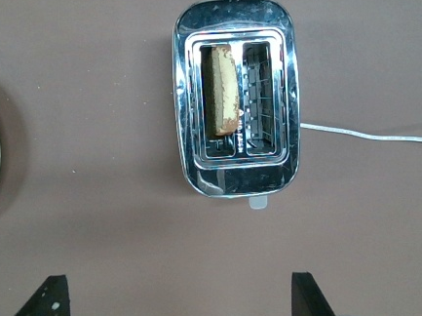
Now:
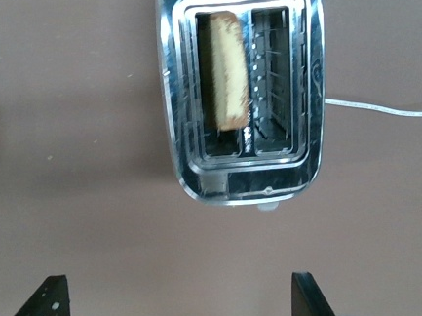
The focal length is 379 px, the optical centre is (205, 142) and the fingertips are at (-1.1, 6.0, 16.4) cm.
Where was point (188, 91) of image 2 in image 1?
[194, 104]
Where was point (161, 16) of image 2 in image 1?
[174, 48]
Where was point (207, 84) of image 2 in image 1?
[209, 103]
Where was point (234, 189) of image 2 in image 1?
[229, 184]
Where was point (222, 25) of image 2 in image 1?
[220, 52]
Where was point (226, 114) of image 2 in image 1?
[223, 118]
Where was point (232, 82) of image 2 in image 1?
[227, 92]
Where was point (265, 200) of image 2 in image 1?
[255, 194]
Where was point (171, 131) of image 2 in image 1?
[180, 135]
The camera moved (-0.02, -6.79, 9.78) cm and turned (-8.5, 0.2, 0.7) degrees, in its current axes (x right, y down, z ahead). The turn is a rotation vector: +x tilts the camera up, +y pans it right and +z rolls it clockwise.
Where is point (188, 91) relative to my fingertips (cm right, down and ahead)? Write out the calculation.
Match in image 1: (194, 104)
Lens distortion: small
With the camera's turn undone = (194, 104) rotated by (8.5, -0.2, -0.7) degrees = (192, 46)
Disparity in y = 46 - 91 = -45 px
Pixels from centre = 46 - 142 = -96 px
Depth = (focal length × move down - pixels from centre × move ahead) / disparity = (379 × (-6.79) - (-96) × 9.78) / (-45) = (-2573.41 - (-938.88)) / (-45) = -1634.53 / (-45) = 36.3 cm
Right of the camera ≈ -1.7 cm
Down from the camera ≈ -5.0 cm
Offset = (right, down, depth) - fingertips = (-1.7, -5.0, 36.3) - (-1.1, 6.0, 16.4) = (-0.6, -11.0, 19.9) cm
If I closed now, would that point be between the fingertips? no
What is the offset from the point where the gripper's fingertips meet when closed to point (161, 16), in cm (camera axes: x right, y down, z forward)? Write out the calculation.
Match in image 1: (174, 48)
Lens distortion: small
With the camera's turn undone = (174, 48) rotated by (8.5, -0.2, -0.7) degrees = (170, -14)
Disparity in y = -14 - 16 = -30 px
Pixels from centre = -14 - 142 = -156 px
Depth = (focal length × move down - pixels from centre × move ahead) / disparity = (379 × (-6.79) - (-156) × 9.78) / (-30) = (-2573.41 - (-1525.68)) / (-30) = -1047.73 / (-30) = 34.9 cm
Right of the camera ≈ -4.1 cm
Down from the camera ≈ -11.8 cm
Offset = (right, down, depth) - fingertips = (-4.1, -11.8, 34.9) - (-1.1, 6.0, 16.4) = (-3.0, -17.8, 18.5) cm
If I closed now, would that point be between the fingertips? no
